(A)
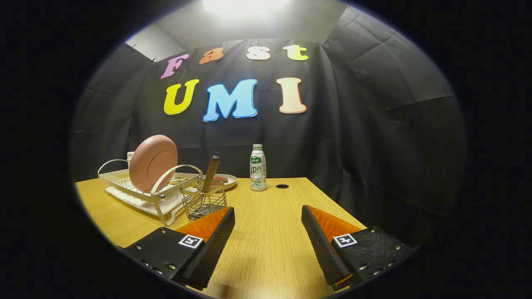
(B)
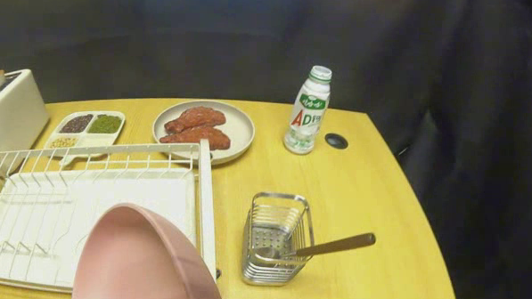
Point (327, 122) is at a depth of 73.1 cm.
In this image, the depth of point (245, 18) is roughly 60.9 cm.
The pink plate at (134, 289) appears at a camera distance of 17.5 cm.
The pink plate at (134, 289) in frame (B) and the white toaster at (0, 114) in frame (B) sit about 48.1 cm from each other.
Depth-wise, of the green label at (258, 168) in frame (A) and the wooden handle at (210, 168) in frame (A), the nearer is the wooden handle.
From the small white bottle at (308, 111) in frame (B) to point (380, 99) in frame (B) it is 41.2 cm.
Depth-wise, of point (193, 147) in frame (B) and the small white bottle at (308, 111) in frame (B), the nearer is point (193, 147) in frame (B).
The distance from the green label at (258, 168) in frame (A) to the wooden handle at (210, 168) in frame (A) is 30.5 cm.
